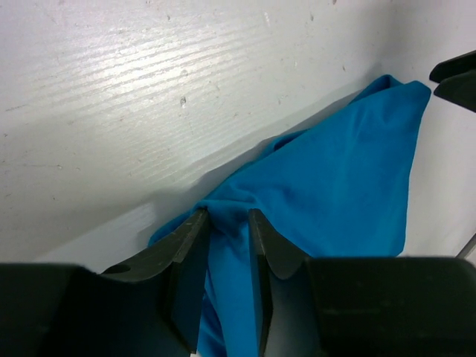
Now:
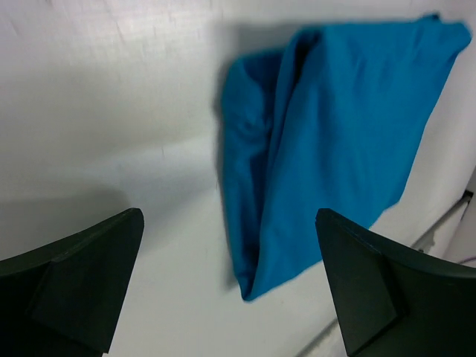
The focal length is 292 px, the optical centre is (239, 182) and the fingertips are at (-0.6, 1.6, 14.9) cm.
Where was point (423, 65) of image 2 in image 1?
[376, 139]
